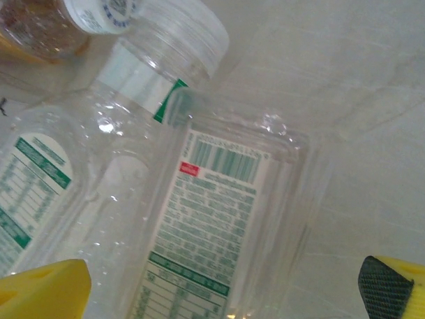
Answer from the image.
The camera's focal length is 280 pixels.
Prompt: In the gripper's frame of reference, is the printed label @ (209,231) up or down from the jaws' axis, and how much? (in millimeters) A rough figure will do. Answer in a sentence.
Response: I'd say 22 millimeters up.

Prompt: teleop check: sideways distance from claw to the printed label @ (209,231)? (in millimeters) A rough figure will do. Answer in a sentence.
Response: My estimate is 4 millimeters to the left.

